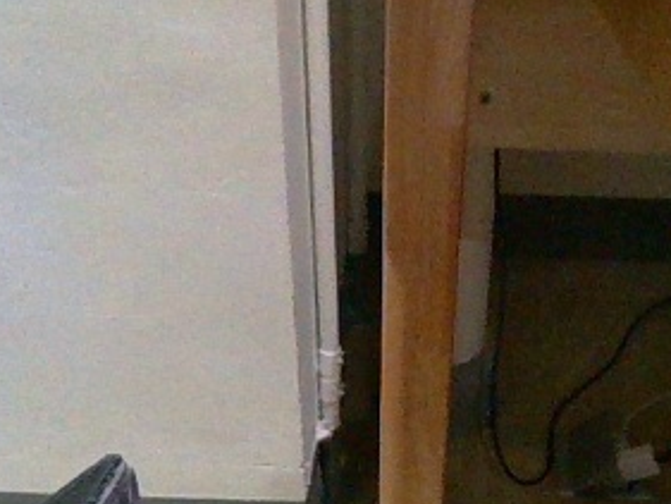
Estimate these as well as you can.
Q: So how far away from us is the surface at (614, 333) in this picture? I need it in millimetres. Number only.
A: 1416
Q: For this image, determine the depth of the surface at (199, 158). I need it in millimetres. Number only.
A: 787
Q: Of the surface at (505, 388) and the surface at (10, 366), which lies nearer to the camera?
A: surface at (10, 366)
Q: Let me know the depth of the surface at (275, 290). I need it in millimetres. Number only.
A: 845
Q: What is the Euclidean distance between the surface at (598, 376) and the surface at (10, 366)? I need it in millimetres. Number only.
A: 795
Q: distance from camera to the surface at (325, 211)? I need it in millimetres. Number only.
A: 877
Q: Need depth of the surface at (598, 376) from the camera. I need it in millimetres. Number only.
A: 1325
